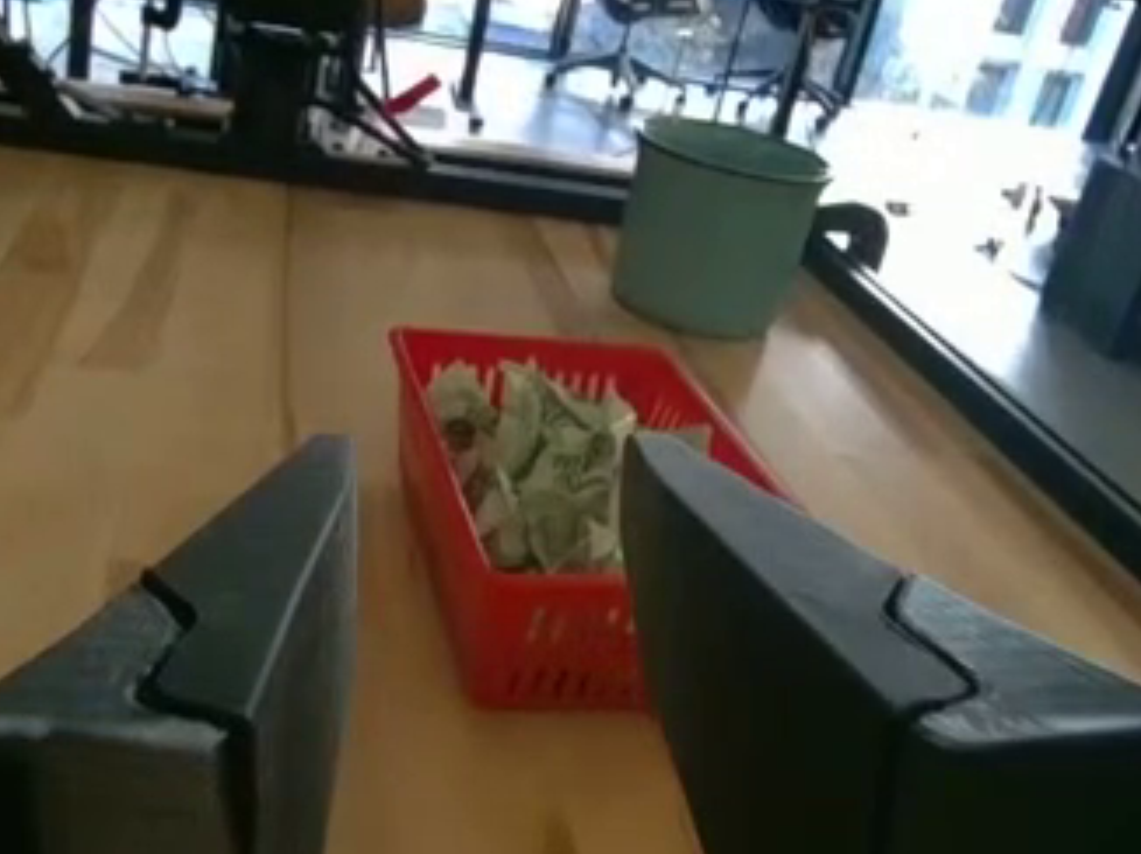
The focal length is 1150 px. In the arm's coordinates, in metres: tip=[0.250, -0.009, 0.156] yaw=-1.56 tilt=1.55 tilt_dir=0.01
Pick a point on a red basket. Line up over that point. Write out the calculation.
Red basket: pixel (540, 624)
Where the gripper would land: below the picture
Offset right in the picture ≈ 0.044 m
Offset up in the picture ≈ 0.160 m
Picture right, in the arm's axes = (cos(yaw), sin(yaw)) = (cos(-1.56), sin(-1.56)) = (0.011, -1.000)
Picture up, in the arm's axes = (-sin(yaw), cos(yaw)) = (1.000, 0.011)
Move = offset right × picture right + offset up × picture up = 0.044 × (0.011, -1.000) + 0.160 × (1.000, 0.011) = (0.160, -0.042) m
New position = tip + move = (0.250, -0.009) + (0.160, -0.042) = (0.410, -0.051) m
Distance to move = √(0.160² + (-0.042)²) = 0.165 m
Already lined up (within 0.02 m)? 0.165 ≥ 0.02, so no
